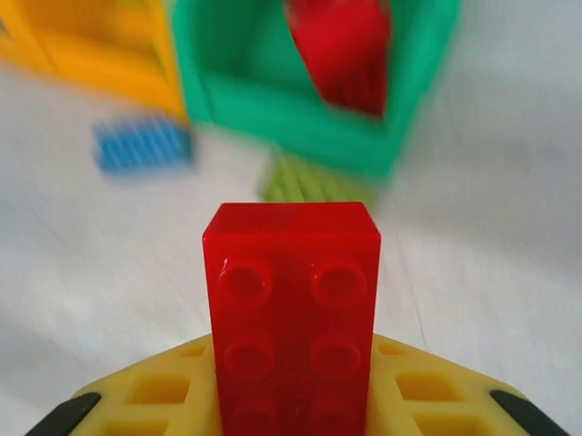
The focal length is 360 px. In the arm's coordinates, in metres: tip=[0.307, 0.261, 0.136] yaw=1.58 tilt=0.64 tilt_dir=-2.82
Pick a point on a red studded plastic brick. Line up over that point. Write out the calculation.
Red studded plastic brick: at (291, 301)
Going straight down, the gripper lands at: (292, 353)
Error right in the picture ≈ 0.007 m
Error up in the picture ≈ 0.015 m
Picture right, in the arm's axes = (cos(yaw), sin(yaw)) = (cos(1.58), sin(1.58)) = (-0.009, 1.000)
Picture up, in the arm's axes = (-sin(yaw), cos(yaw)) = (-1.000, -0.009)
Move = error right * picture right + error up * picture up = 0.007 * (-0.009, 1.000) + 0.015 * (-1.000, -0.009) = (-0.015, 0.007) m
New position = tip + move = (0.307, 0.261) + (-0.015, 0.007) = (0.292, 0.268) m
Distance to move = sqrt((-0.015)^2 + 0.007^2) = 0.017 m
Lined up already (within 0.02 m)? 0.017 < 0.02, so yes
